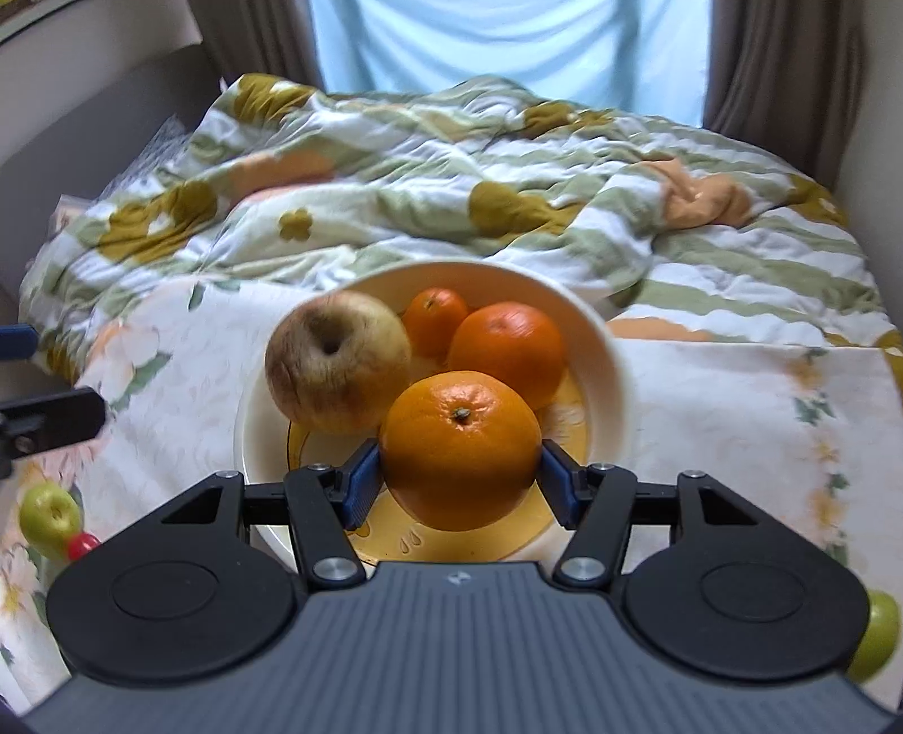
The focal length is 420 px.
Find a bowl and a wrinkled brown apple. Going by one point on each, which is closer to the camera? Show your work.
Bowl: pixel (591, 414), depth ≈ 19.8 cm
Wrinkled brown apple: pixel (337, 363), depth ≈ 17.5 cm
Compare the depths: 17.5 < 19.8
Answer: wrinkled brown apple
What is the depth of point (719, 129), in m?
0.920
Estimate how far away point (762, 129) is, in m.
0.830
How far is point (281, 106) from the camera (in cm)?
80.7
